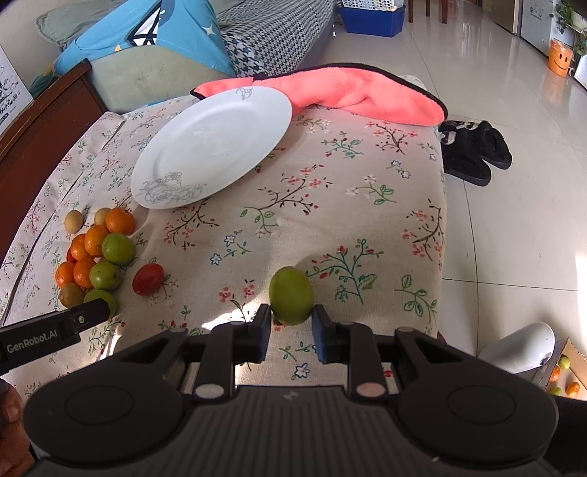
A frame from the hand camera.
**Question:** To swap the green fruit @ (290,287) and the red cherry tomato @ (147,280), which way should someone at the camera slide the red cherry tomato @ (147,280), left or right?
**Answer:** right

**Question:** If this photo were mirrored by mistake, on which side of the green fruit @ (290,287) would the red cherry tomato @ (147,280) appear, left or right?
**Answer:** right

